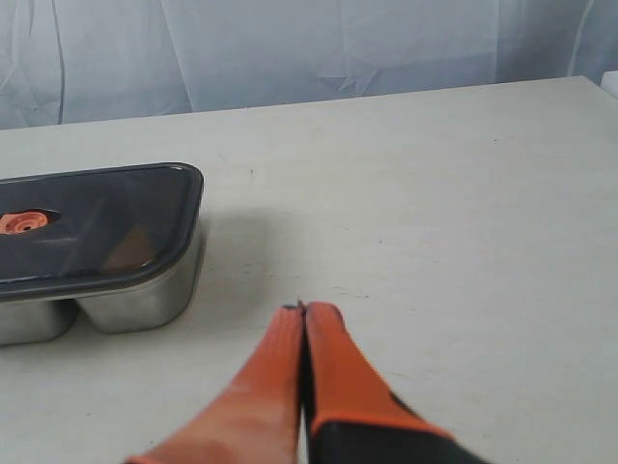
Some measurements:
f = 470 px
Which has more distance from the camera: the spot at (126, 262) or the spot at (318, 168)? the spot at (318, 168)
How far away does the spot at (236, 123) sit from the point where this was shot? 63.2 centimetres
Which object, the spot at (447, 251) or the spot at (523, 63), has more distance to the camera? the spot at (523, 63)
